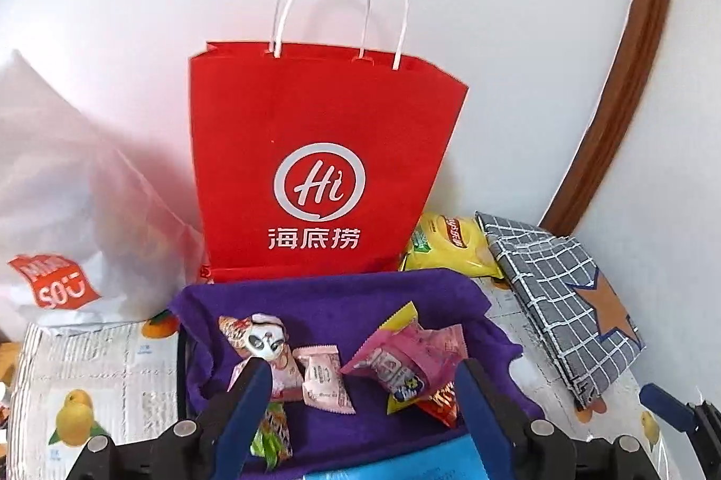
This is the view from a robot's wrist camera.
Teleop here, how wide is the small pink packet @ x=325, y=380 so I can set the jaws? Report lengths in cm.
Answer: Somewhere near 4.0 cm.
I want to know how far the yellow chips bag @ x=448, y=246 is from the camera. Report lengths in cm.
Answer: The depth is 44.5 cm.
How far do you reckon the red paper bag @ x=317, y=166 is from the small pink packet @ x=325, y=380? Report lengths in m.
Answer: Close to 0.194 m.
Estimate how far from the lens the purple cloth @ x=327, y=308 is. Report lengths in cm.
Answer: Looks like 37.5 cm.
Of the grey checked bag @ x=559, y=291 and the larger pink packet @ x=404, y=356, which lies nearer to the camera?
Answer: The larger pink packet sits closer.
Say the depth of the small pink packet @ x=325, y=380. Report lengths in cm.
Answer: Depth: 29.3 cm.
